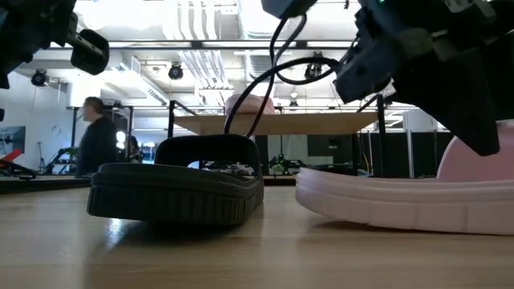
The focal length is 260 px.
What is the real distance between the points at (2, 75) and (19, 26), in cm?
11.1
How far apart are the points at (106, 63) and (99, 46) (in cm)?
4.3
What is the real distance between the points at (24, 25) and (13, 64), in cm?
7.5
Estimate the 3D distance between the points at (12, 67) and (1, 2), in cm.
10.9
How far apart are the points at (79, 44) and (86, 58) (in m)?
0.03
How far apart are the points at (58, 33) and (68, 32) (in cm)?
1.8
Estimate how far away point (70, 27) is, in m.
0.36
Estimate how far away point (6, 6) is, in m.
0.31
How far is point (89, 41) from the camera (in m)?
0.42
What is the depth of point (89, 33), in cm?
40.7
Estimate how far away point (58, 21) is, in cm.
33.1
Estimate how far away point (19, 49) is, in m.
0.35
